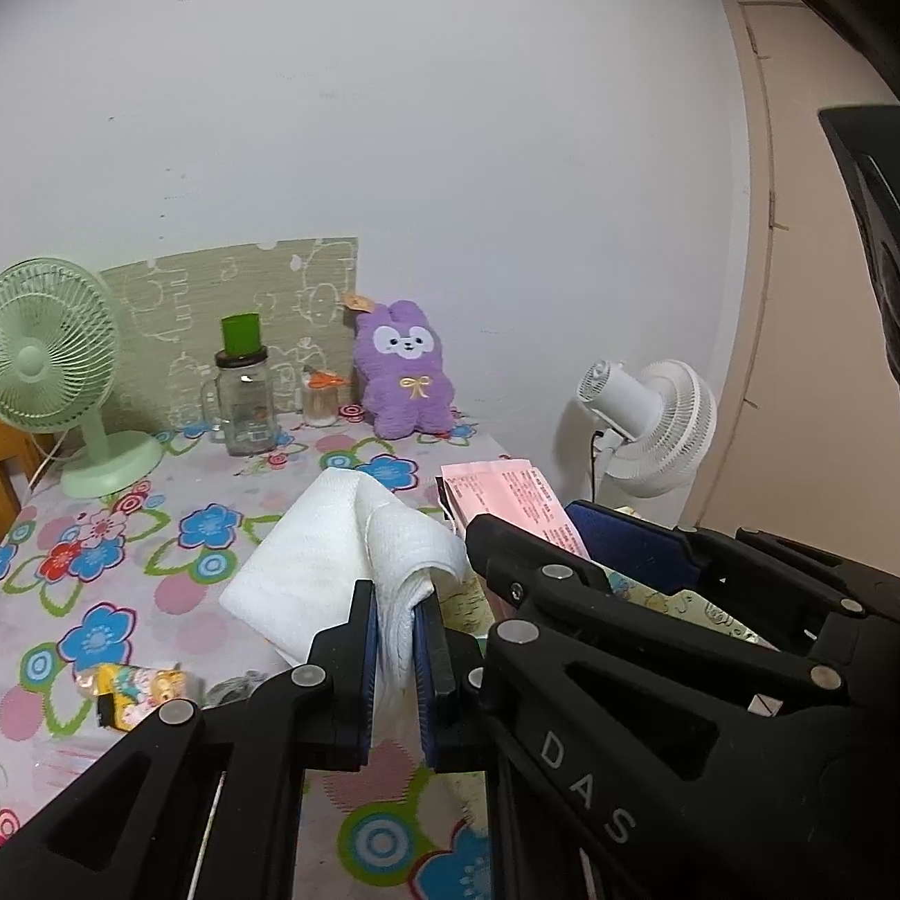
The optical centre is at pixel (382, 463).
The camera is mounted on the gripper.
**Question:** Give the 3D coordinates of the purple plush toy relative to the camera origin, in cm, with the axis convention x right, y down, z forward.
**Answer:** (1.2, -18.5, 59.4)

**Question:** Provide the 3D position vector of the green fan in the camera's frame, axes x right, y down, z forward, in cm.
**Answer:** (-37.4, -16.2, 32.0)

